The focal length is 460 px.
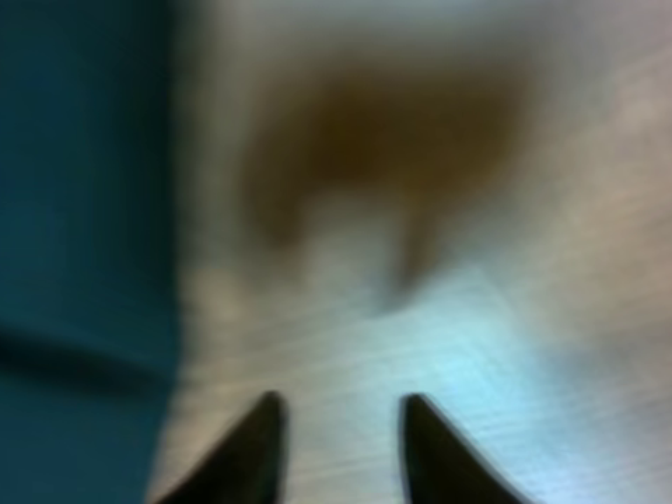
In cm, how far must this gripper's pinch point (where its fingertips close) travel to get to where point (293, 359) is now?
3.5

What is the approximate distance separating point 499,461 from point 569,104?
0.327 feet

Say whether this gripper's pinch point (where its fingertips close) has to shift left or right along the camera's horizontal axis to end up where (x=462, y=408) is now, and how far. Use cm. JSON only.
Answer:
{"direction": "right", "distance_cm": 3.4}

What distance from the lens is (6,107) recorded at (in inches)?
4.15

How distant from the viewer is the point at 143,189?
110 mm

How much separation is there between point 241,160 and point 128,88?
0.029 metres

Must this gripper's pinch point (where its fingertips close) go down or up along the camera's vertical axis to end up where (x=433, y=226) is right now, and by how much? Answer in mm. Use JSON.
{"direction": "up", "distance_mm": 41}

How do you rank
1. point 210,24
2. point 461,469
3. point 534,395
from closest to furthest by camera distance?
point 461,469 → point 210,24 → point 534,395

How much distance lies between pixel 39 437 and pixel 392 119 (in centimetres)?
14.7

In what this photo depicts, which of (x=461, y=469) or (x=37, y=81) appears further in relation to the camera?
(x=37, y=81)

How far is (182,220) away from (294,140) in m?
0.035

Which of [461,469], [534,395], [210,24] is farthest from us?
[534,395]

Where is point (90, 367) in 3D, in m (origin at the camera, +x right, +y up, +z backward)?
(-0.071, -0.033, -0.131)

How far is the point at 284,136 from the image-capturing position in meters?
0.104

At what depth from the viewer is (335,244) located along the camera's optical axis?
0.112 m

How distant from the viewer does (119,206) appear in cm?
11.2

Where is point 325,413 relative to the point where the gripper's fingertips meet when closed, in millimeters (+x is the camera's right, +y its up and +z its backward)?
(-4, -13, -38)

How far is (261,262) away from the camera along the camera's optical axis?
117mm

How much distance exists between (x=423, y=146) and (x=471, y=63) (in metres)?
0.019

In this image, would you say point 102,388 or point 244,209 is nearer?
point 244,209

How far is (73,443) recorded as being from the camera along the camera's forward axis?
14.5 cm

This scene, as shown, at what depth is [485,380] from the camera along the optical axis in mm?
122

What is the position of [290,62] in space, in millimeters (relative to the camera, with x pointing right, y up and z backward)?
(-10, 41, -98)

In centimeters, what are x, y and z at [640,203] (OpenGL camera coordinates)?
(6.8, 1.1, -10.0)

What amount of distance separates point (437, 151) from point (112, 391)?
0.114m

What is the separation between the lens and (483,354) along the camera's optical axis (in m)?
0.119
